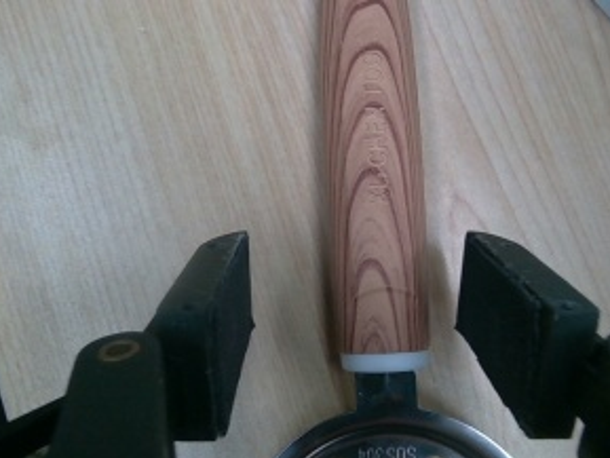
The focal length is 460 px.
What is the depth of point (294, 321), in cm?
11.8
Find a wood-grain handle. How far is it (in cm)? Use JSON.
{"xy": [370, 98], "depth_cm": 10.3}
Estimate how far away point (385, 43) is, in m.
0.10
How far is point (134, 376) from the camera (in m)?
0.06
